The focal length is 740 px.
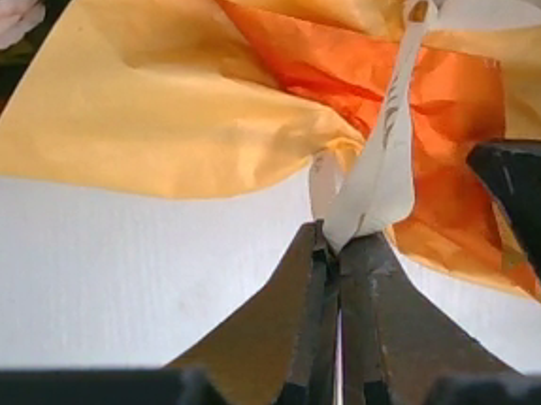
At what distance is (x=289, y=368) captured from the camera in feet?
0.26

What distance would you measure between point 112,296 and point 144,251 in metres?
0.03

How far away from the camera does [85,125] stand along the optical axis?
1.109 ft

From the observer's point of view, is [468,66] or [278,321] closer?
[278,321]

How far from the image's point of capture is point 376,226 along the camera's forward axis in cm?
13.6

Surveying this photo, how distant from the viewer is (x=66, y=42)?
1.051ft

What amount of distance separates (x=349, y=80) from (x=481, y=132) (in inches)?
2.99

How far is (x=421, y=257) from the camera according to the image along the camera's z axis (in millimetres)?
380

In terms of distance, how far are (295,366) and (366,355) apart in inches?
0.41

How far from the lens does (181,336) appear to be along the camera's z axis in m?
0.43

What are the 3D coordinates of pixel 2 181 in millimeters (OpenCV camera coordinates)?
(-140, -12, 408)

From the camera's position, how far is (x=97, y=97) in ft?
1.09

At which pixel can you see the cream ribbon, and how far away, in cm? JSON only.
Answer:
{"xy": [385, 132], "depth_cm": 13.1}

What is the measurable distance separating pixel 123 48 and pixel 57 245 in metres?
0.14

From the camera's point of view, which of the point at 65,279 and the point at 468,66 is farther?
the point at 65,279

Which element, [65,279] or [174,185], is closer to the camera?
[174,185]

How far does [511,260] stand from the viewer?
370mm

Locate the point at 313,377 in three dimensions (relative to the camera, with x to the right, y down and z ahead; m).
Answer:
(0.005, 0.018, 0.077)
